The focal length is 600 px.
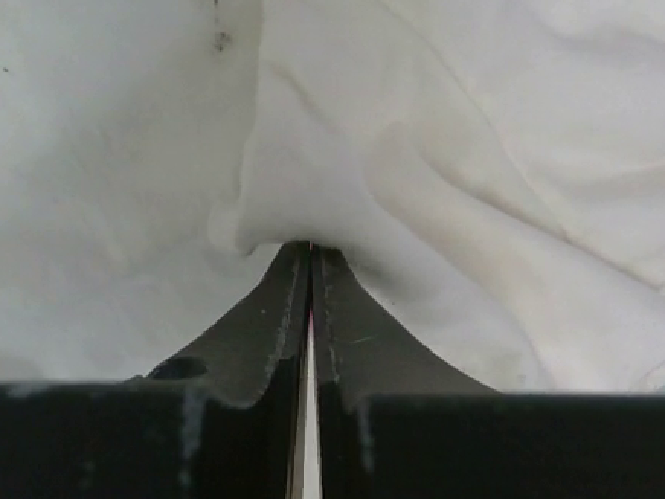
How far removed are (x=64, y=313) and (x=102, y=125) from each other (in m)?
0.05

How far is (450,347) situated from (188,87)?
107mm

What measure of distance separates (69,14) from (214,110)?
3.7cm

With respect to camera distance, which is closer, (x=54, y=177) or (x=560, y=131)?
(x=54, y=177)

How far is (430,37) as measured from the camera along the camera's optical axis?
160 mm

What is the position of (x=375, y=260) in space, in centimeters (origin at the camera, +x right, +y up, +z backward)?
(1.1, -0.3, -15.7)

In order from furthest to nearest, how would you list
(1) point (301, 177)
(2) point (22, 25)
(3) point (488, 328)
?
1. (3) point (488, 328)
2. (1) point (301, 177)
3. (2) point (22, 25)

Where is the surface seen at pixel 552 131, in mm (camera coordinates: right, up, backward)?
(64, 34, -176)

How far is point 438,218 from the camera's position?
6.50 inches

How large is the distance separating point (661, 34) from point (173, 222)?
15.3 centimetres

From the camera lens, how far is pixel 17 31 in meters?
0.12

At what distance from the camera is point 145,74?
134 mm

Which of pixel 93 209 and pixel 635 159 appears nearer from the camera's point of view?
pixel 93 209

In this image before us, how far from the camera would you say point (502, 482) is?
0.03 m

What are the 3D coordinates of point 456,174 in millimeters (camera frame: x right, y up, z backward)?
(34, 21, -167)

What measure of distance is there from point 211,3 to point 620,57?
0.389 ft

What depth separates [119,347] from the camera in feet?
0.50

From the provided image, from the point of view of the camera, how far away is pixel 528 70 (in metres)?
0.17

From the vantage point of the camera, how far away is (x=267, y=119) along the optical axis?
149mm

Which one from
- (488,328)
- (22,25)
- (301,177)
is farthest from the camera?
(488,328)

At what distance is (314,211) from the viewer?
0.485 feet

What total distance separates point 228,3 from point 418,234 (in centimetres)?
7.6
